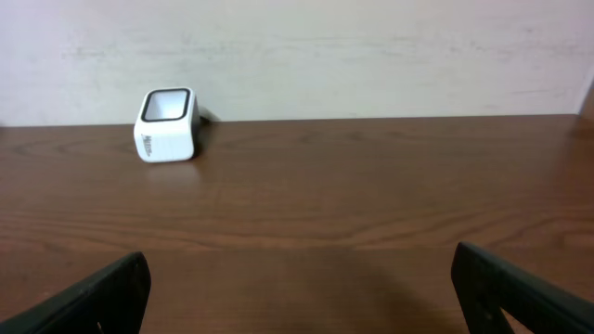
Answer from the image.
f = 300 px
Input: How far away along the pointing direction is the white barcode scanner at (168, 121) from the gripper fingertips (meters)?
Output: 0.378
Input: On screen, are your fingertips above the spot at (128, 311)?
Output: yes
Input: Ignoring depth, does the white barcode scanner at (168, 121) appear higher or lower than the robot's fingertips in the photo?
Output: higher
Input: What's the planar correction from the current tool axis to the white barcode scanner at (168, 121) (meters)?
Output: left: 0.197, down: 0.059
